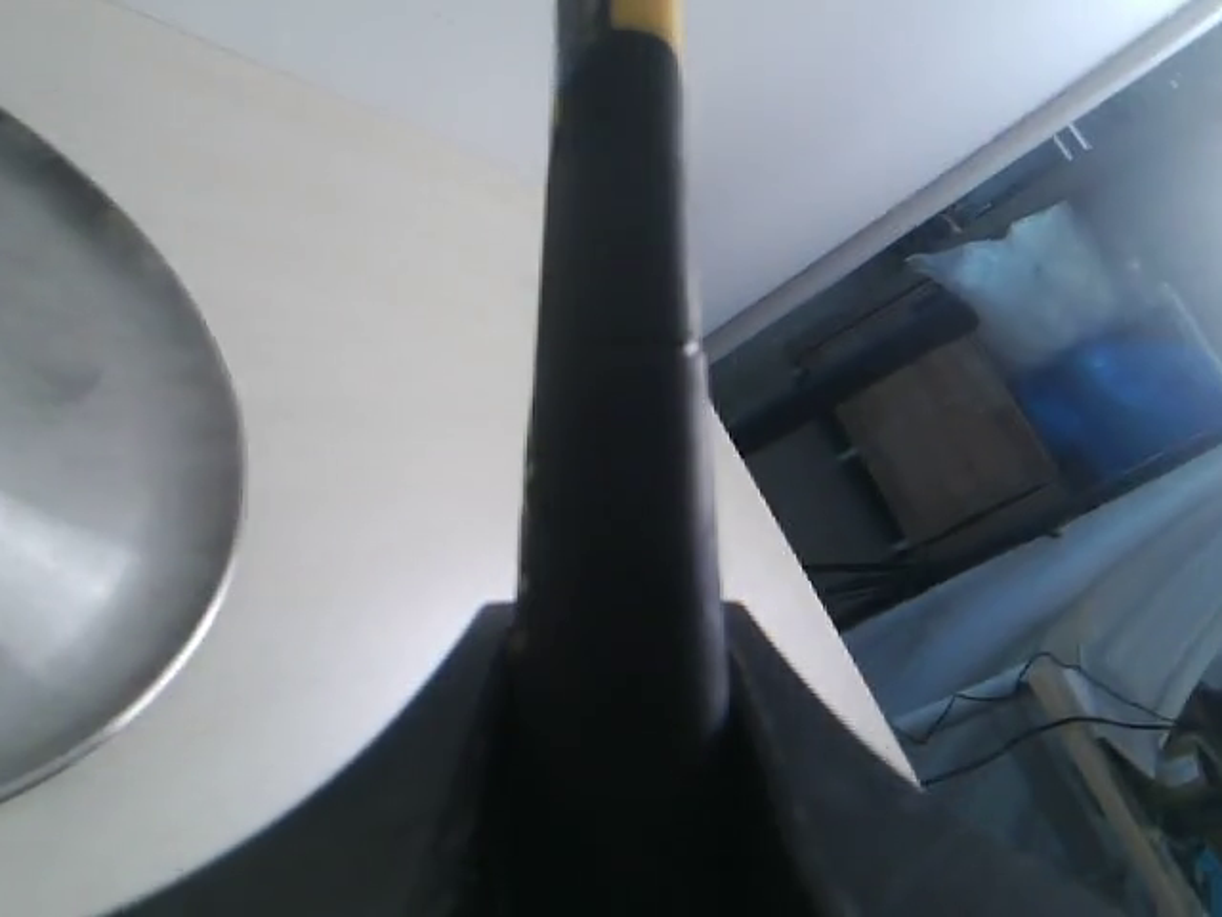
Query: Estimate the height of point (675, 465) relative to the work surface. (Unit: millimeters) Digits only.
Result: 219
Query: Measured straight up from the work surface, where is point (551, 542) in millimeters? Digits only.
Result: 207
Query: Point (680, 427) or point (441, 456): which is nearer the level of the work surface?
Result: point (441, 456)
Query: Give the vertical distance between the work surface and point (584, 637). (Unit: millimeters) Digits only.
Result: 207
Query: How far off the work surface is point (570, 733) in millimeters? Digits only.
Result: 204
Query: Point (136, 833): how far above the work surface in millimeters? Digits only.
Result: 0
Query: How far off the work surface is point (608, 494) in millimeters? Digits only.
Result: 213
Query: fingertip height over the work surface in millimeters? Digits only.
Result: 193
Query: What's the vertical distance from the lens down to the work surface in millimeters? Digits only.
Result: 256
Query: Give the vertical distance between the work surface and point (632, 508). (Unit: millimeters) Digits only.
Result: 215
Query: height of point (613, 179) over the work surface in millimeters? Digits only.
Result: 225
